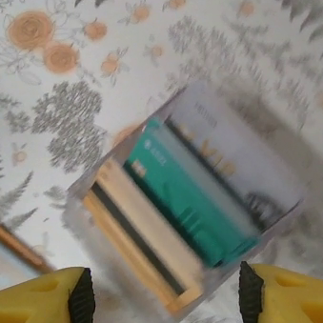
On which side, left or right, of the fingers is the teal card at (189,189)? Right.
Tell me how much farther the gripper must advance to line up with the orange-tan card at (155,224). 10.6 cm.
Distance from the jaw tips to the teal card at (189,189) along the approach axis? 11.5 cm.
